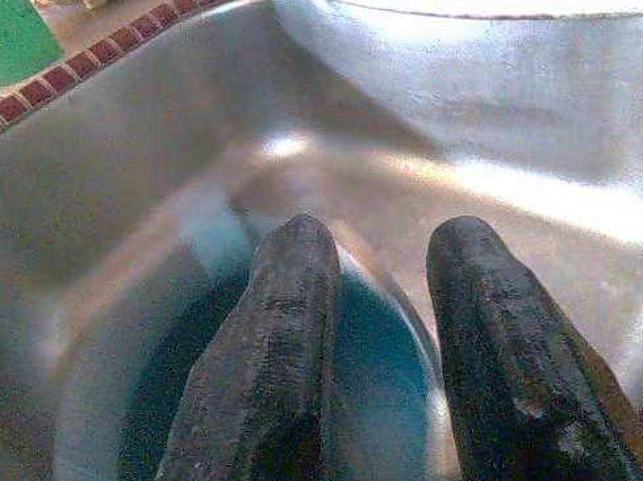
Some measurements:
What is the true 3D distance from the point at x=538, y=241 to the point at x=280, y=287? Reply in plain English.
Straight line: 279 millimeters.
Depth reading at the point at x=570, y=109? Reply in plain English.
About 267 millimeters.
Say which is more distant from the camera: the point at x=179, y=436 or the point at x=538, y=241. Reply in plain English.
The point at x=538, y=241.
How far is the point at x=50, y=302 to the point at x=246, y=55? Reply in plain English.
Straight line: 235 millimeters.
Need the closer of the point at x=280, y=287 and the point at x=50, y=302 to the camera. Reply in plain English.
Looks like the point at x=280, y=287.
In three-dimensional space, how far apart are the point at x=179, y=436 and the point at x=129, y=204? Reply in plain English.
389 millimeters or so.
